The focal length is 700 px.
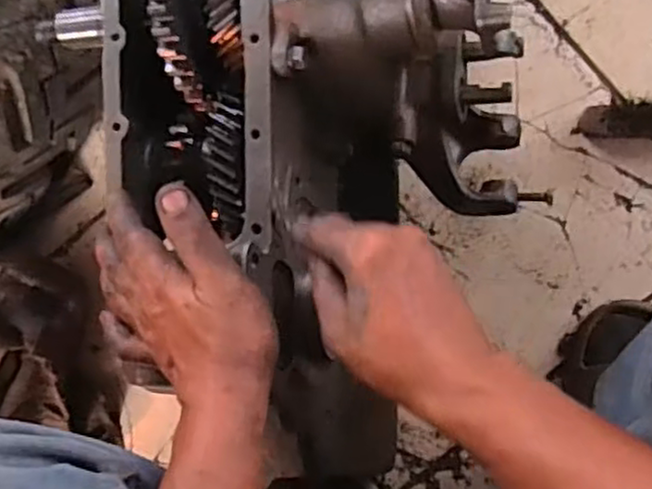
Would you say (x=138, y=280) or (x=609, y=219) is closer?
(x=138, y=280)

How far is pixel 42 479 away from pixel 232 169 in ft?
0.691

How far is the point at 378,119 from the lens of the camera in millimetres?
546

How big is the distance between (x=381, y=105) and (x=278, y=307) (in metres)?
0.179

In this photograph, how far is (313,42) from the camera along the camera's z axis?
0.459m

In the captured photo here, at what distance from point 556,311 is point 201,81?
369 mm

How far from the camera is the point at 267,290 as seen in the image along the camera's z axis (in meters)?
0.443

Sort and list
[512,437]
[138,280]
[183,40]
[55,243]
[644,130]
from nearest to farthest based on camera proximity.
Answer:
[512,437]
[138,280]
[183,40]
[644,130]
[55,243]

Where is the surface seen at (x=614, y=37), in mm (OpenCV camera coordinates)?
(266, -190, 624)

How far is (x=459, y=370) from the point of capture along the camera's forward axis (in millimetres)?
343

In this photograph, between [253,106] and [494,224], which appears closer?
[253,106]

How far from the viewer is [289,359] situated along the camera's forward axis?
1.569 ft

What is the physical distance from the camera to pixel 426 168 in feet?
1.780

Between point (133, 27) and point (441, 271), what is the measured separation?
279 millimetres

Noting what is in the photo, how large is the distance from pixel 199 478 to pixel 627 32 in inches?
20.92

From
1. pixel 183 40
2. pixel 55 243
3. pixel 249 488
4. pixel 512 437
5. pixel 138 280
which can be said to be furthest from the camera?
pixel 55 243

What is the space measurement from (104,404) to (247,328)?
37.2 centimetres

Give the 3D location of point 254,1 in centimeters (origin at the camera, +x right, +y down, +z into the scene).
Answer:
(-4.4, -15.6, 45.5)

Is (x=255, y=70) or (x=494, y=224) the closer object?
(x=255, y=70)

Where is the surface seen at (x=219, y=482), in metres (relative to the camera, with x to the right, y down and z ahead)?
(-0.053, 0.120, 0.359)

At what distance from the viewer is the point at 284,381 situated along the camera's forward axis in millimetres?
483

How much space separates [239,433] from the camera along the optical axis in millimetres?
379

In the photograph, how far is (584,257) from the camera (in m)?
0.626
